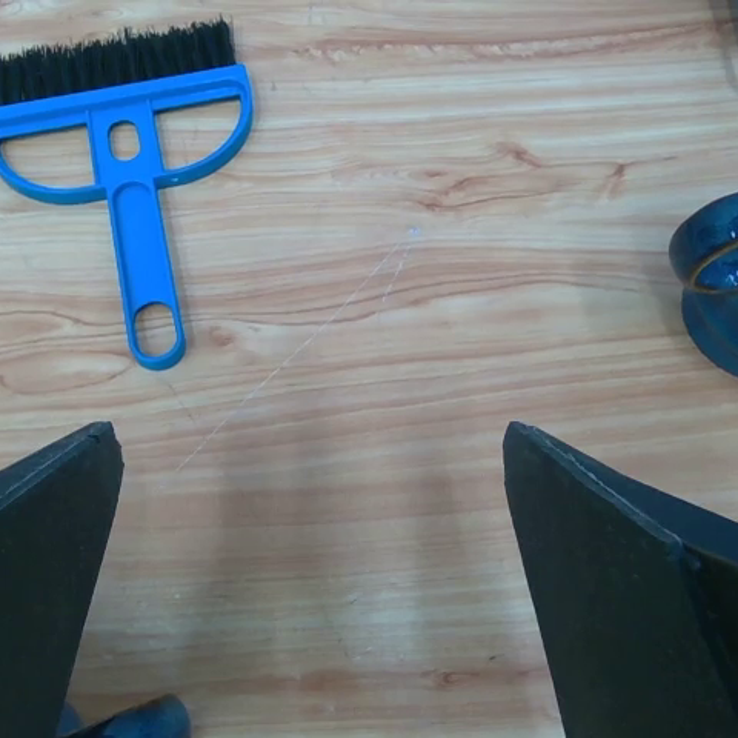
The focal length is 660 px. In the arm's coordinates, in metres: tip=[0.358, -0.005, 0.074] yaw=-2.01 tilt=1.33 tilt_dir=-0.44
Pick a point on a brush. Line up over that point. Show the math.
Brush: at (120, 116)
Going straight down, the gripper lands at: (294, 510)
Offset right in the picture ≈ -0.071 m
Offset up in the picture ≈ 0.154 m
Picture right, in the arm's axes = (cos(yaw), sin(yaw)) = (cos(-2.01), sin(-2.01)) = (-0.425, -0.905)
Picture up, in the arm's axes = (-sin(yaw), cos(yaw)) = (0.905, -0.425)
Move = offset right × picture right + offset up × picture up = -0.071 × (-0.425, -0.905) + 0.154 × (0.905, -0.425) = (0.170, -0.001) m
Goal = tip + move = (0.358, -0.005) + (0.170, -0.001) = (0.528, -0.006) m
Distance to move = √(0.170² + (-0.001)²) = 0.170 m
Lined up to begin with (within 0.02 m)? 0.170 ≥ 0.02, so no
